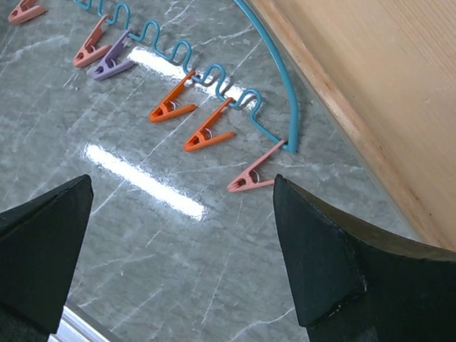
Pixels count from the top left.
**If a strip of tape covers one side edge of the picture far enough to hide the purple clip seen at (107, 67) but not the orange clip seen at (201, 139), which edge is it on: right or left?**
left

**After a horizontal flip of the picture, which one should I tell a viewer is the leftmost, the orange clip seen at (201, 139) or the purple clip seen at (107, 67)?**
the orange clip

